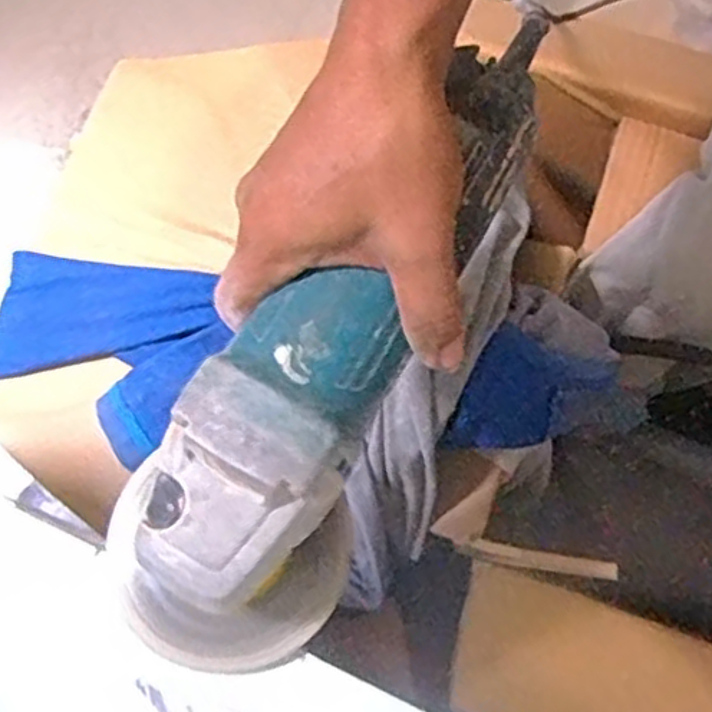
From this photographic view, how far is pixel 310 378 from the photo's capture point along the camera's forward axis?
1.054 feet

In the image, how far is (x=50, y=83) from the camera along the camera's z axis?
1.029 metres

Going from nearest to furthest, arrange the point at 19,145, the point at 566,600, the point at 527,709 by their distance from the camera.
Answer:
1. the point at 527,709
2. the point at 566,600
3. the point at 19,145

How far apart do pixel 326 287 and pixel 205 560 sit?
0.107 m

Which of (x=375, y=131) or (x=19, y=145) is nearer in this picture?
(x=375, y=131)

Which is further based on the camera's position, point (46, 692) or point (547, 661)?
point (46, 692)

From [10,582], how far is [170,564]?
672mm

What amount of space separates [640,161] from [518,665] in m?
0.335

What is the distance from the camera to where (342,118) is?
30.4 cm

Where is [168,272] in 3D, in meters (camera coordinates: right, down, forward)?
(-0.121, -0.055, 0.572)

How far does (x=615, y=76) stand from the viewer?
1.046 meters

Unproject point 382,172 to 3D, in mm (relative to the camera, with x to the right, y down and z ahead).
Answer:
(9, -64, 302)

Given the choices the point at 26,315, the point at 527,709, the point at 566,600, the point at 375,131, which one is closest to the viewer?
the point at 375,131

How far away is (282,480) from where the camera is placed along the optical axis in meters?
0.308

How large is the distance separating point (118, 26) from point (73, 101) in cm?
10.8

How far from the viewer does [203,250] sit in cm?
57.3

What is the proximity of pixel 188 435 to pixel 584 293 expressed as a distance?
38.9 cm

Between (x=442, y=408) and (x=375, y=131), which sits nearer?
(x=375, y=131)

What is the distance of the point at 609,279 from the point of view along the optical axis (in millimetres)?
587

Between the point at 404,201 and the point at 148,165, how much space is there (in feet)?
1.130

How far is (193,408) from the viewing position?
0.321 m

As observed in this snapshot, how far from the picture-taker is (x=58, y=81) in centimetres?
102.7

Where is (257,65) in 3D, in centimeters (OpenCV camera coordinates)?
(-6.9, -20.5, 60.5)
